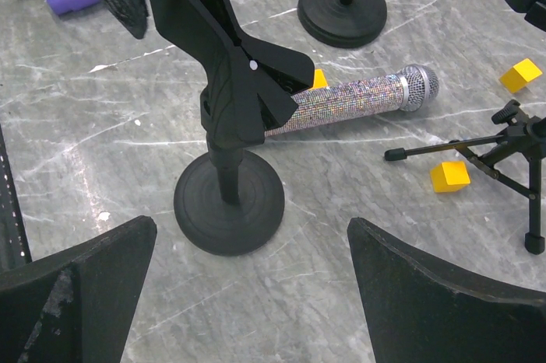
- How far left/right must the TCP travel to sit in line with the purple mic at pixel (357, 99), in meters? Round it.
- Right: 0.10 m
- Which way to the yellow cube at pixel (524, 72) from the tool tip, left or right?
- Right
- whats the distance to the clip stand at pixel (343, 22) from the gripper fingers
Give it in meters. Round it.
- Approx. 0.36 m
- What's the depth of the purple mic at pixel (357, 99) in this frame, in meters? Round it.
- Approx. 0.35 m
